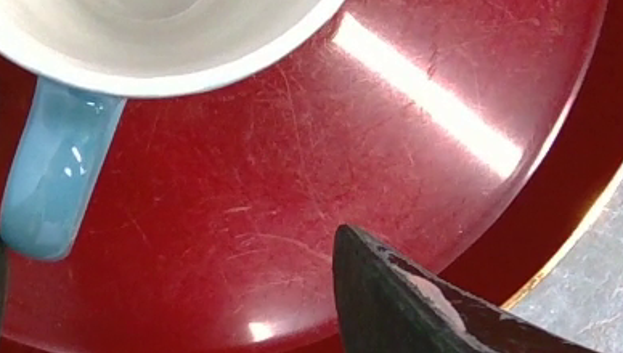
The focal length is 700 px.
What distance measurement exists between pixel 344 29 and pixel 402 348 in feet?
0.45

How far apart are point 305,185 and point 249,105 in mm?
32

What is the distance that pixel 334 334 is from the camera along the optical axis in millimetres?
235

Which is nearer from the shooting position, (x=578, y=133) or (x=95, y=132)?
(x=95, y=132)

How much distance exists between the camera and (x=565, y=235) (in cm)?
22.4

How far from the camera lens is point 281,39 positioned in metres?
0.11

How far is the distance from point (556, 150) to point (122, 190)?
139mm

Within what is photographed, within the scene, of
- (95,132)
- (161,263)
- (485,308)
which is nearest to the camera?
(485,308)

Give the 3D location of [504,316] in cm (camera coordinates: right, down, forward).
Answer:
(2.5, 1.9, 10.1)

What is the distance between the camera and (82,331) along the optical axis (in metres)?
0.22

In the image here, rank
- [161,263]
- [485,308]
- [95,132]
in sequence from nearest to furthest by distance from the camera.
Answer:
[485,308] → [95,132] → [161,263]

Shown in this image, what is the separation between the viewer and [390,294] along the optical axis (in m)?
0.11

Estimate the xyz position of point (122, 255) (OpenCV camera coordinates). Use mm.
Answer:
(-61, 26, 217)

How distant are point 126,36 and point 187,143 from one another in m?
0.04

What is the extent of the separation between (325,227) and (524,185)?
0.07 metres

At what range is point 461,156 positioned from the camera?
237 mm

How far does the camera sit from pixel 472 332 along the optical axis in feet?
0.31

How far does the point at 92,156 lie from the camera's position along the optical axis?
0.423 ft

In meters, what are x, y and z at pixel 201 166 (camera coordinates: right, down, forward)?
(-0.035, -0.003, 0.219)

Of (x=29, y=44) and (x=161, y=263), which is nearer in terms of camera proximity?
(x=29, y=44)

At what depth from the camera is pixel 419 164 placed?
0.23 meters

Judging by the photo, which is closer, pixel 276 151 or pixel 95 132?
pixel 95 132
